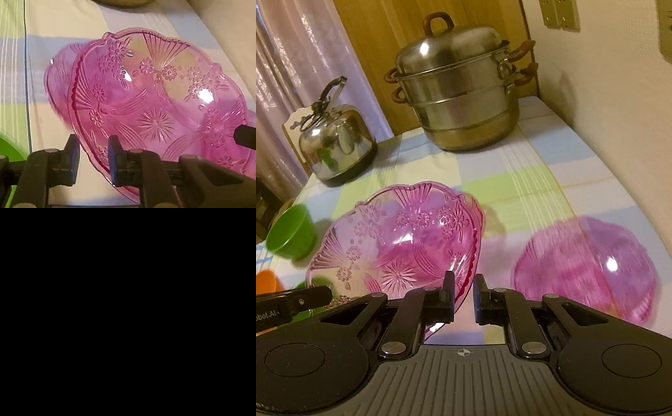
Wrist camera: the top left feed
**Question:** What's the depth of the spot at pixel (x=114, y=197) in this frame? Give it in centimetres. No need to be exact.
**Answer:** It's 29 centimetres away.

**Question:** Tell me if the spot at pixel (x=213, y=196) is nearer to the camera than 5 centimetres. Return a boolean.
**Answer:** False

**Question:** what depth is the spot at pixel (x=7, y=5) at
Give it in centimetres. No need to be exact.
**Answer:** I'd estimate 43 centimetres.

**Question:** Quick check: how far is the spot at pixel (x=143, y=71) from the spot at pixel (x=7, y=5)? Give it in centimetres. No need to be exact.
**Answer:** 37 centimetres or so.

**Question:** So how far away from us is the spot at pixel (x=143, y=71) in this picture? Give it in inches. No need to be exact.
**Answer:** I'd estimate 9 inches.

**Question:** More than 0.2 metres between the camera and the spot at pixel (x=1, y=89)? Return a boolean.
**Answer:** True

